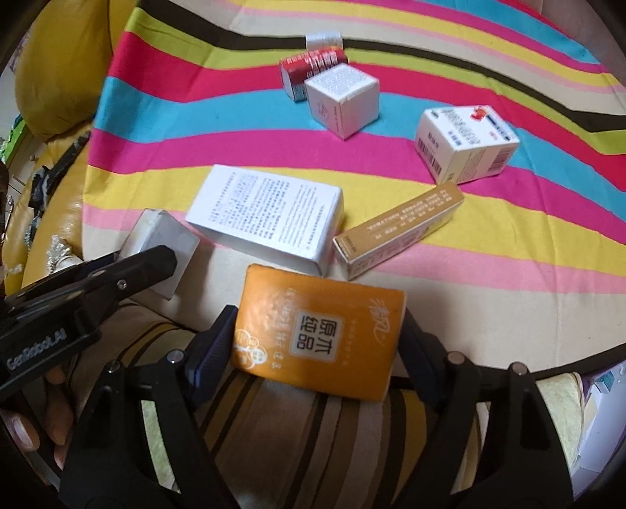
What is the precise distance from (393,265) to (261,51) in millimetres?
319

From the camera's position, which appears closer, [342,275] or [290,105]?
[342,275]

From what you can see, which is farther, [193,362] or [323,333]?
[323,333]

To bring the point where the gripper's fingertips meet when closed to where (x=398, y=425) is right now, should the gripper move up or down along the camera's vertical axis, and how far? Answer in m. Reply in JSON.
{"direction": "down", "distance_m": 0.042}

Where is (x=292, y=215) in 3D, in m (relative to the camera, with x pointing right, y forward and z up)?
(-0.012, 0.116, 0.014)

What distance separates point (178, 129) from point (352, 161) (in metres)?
0.194

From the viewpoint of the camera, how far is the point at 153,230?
0.359 ft

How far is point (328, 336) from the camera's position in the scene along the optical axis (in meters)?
0.095

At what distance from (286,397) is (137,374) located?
0.209 feet

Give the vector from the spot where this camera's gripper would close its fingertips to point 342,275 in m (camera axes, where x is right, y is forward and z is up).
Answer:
(0.014, 0.010, 0.018)

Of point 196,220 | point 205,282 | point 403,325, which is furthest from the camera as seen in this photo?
point 205,282

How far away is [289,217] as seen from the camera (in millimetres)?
116

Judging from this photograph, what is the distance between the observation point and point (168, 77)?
207 millimetres

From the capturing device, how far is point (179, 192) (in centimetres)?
17.8

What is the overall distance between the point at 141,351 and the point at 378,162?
7.56 inches

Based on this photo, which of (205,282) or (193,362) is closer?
(193,362)

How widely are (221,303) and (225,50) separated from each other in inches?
13.13

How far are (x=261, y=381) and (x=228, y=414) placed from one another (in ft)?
0.079

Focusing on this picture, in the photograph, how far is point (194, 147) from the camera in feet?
0.640

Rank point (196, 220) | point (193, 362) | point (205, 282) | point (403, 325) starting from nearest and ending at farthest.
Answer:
point (193, 362) < point (403, 325) < point (196, 220) < point (205, 282)

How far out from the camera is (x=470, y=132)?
0.118m

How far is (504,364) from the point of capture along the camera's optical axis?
0.347 ft

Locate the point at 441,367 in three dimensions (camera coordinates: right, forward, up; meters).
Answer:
(0.043, 0.067, -0.042)

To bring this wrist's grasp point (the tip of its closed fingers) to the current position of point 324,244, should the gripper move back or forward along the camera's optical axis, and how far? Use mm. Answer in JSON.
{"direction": "back", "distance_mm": 19}

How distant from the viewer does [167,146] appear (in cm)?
20.3

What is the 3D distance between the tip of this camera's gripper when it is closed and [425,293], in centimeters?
6.4

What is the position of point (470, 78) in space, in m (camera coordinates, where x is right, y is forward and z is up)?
(0.192, 0.201, 0.207)
